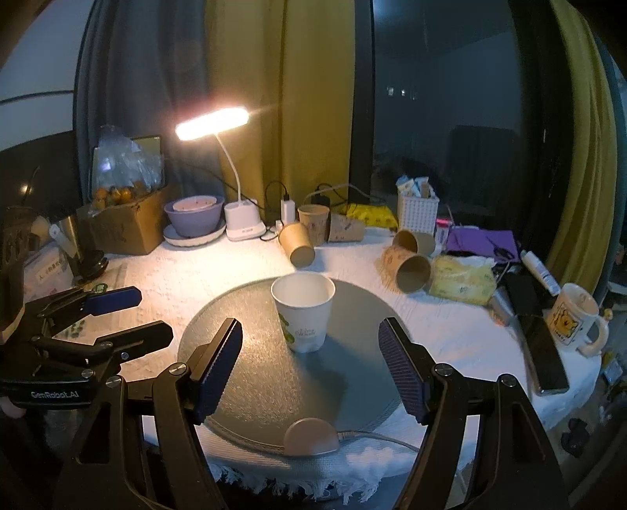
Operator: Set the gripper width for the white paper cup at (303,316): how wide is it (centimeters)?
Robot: I'd estimate 6.3 centimeters.
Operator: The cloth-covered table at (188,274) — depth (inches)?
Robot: It's about 17.4 inches away.
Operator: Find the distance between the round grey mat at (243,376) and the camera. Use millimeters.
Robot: 251 millimeters from the camera.
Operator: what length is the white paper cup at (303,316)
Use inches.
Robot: Best guess, 4.0 inches.
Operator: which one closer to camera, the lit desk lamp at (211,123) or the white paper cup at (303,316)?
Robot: The white paper cup, I think.
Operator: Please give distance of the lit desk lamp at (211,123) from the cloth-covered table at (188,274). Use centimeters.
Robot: I get 30.7 centimeters.
